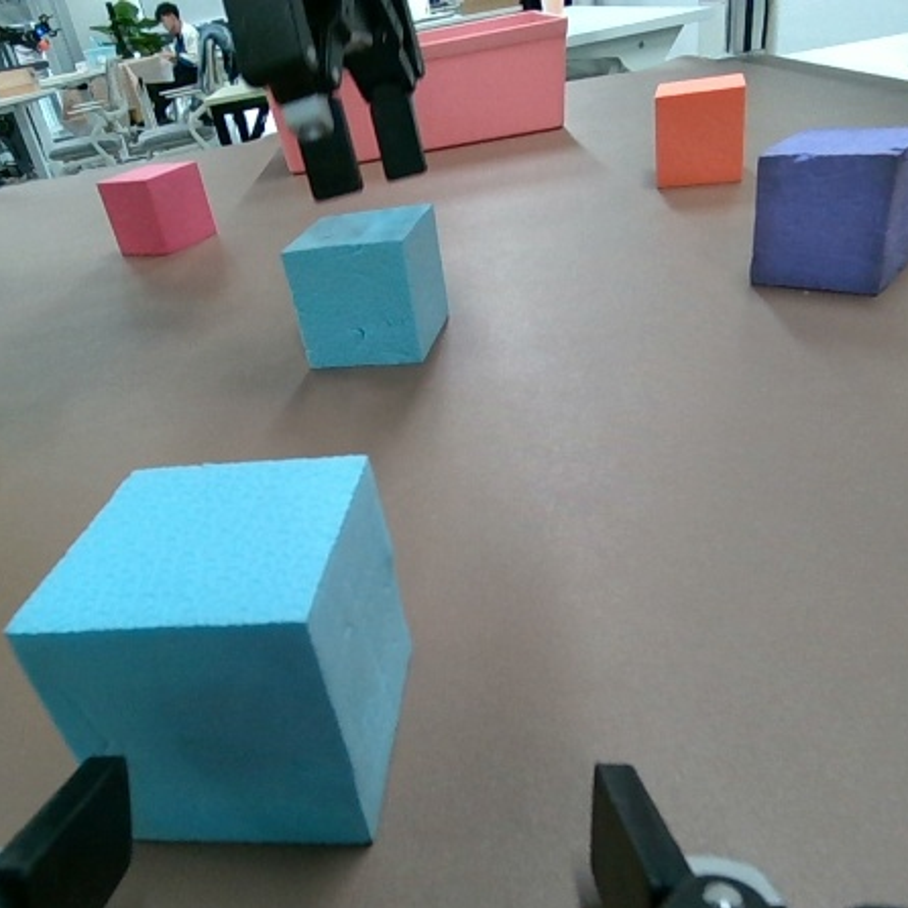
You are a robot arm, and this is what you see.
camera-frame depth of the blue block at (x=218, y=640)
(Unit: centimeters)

13.9 cm

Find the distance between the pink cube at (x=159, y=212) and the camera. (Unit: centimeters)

63.3 cm

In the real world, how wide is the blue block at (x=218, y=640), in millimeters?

89 mm

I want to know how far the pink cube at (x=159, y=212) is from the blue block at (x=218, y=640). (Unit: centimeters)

58.1 cm

